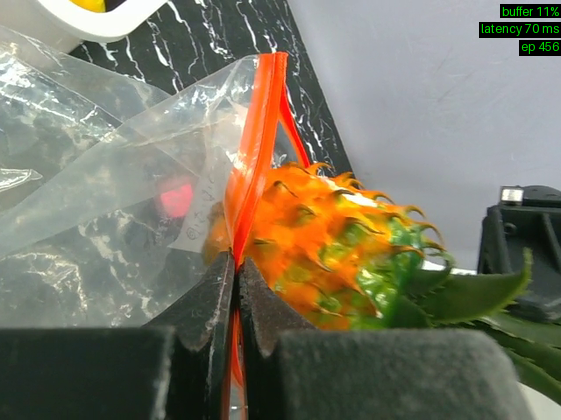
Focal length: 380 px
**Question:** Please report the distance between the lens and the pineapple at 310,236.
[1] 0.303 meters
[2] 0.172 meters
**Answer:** 2

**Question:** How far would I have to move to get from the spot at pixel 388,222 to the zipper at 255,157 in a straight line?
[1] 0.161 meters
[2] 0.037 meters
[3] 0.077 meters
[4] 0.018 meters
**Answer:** 3

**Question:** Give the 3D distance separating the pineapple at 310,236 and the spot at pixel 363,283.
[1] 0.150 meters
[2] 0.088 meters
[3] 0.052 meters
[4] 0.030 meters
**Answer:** 4

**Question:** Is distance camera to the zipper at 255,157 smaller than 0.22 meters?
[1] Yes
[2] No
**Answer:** 1

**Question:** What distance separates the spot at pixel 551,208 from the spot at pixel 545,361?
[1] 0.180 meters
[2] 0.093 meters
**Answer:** 2

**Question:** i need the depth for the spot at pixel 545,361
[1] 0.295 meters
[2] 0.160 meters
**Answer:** 2

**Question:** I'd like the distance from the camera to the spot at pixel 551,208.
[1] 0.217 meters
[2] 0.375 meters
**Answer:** 1

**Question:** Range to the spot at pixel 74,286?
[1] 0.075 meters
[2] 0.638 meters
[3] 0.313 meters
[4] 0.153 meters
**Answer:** 3

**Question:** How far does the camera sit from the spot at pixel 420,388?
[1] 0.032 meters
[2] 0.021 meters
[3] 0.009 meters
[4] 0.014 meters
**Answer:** 1

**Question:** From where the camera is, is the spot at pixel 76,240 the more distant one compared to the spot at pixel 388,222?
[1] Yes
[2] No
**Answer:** 1

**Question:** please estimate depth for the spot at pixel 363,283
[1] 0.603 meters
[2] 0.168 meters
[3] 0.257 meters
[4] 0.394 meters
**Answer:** 2

